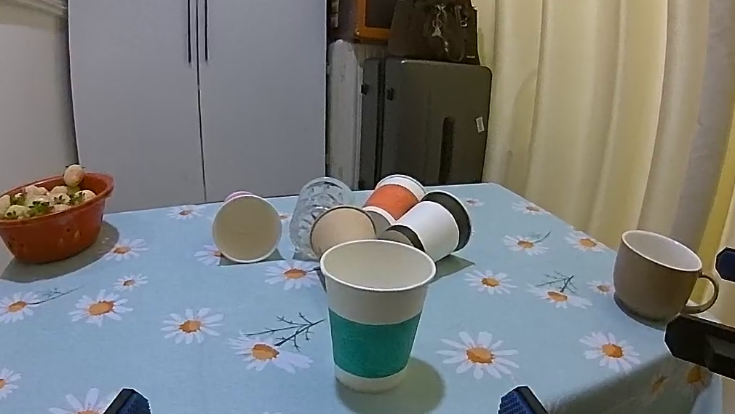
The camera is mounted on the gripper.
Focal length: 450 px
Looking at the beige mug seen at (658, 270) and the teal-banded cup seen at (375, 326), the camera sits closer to the teal-banded cup.
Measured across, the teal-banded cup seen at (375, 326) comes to 6.0 cm.
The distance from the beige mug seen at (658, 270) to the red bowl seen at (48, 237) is 65.5 cm.
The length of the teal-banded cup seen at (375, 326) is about 10.7 cm.
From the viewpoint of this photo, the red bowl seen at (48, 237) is 45.1 cm away.
